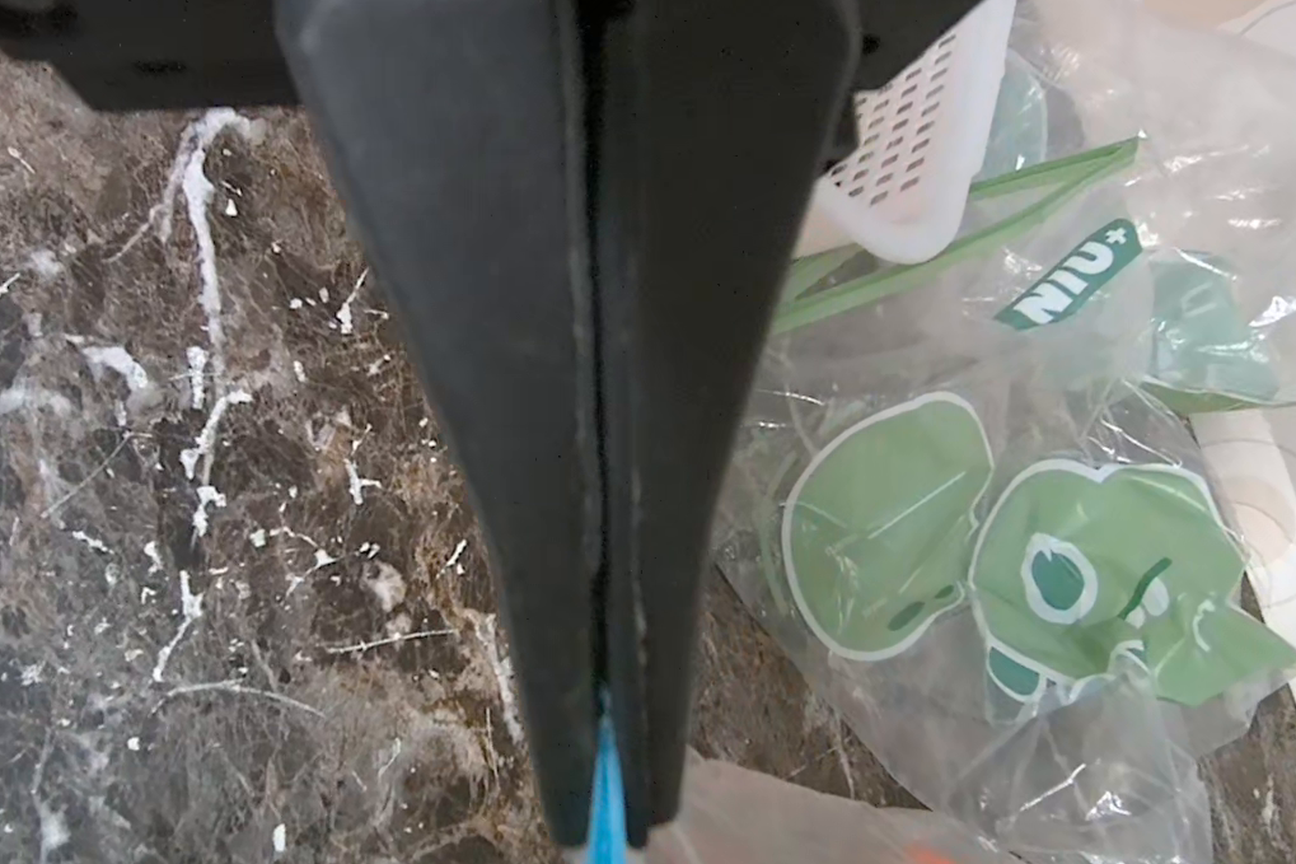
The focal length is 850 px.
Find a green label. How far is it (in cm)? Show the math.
Position in the image: (1056, 298)
Edge pixels: (1017, 329), (1135, 228)
Size in pixels = sqrt((1135 - 1017)^2 + (329 - 228)^2) = 155 px
Real size: about 6.5 cm
Distance = focal length * real size / size in pixels = 850 * 6.5 / 155 = 35.6 cm
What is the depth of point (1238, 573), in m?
0.400
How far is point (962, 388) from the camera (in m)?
0.347
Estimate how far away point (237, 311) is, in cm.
29.3
